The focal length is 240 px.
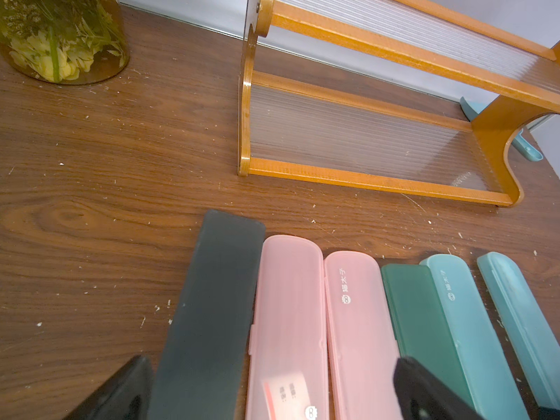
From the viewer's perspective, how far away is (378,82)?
55.1 centimetres

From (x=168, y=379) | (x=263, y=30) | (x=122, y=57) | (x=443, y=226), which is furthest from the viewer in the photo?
(x=443, y=226)

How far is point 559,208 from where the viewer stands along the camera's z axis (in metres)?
0.517

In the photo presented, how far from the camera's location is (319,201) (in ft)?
1.107

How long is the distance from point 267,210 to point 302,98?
0.723 ft

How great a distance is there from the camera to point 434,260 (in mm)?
322

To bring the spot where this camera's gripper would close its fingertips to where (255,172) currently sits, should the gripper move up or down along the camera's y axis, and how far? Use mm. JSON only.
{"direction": "up", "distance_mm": 101}

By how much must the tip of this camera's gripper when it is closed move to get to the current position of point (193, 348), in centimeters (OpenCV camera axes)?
(-7.4, 5.3, 10.0)

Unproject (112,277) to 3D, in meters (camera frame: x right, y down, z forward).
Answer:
(-0.163, 0.062, 0.226)

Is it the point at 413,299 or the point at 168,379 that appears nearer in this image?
the point at 168,379

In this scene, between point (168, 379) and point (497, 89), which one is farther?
point (497, 89)

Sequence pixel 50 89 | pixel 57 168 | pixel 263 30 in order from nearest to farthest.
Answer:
pixel 263 30 → pixel 57 168 → pixel 50 89

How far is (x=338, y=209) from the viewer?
340 millimetres

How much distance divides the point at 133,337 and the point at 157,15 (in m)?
0.495

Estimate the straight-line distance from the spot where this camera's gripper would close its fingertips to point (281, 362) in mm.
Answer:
140

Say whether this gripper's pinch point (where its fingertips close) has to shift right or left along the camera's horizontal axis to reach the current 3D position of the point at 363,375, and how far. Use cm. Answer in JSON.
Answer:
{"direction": "right", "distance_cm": 8.3}

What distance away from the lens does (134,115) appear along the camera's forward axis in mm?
322

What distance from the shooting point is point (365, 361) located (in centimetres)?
23.0

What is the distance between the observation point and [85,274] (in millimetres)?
221

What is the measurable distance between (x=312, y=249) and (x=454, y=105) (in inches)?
23.49

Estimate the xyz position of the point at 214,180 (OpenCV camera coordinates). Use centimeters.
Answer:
(-8.5, -3.4, 30.8)

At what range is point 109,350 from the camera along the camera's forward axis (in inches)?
7.78

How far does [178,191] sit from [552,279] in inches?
24.73

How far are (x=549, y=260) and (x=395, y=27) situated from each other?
1.594 ft

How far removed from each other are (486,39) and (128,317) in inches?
21.09

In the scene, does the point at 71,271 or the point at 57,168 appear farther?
the point at 57,168

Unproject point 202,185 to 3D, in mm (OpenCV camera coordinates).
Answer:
(-97, -28, 300)
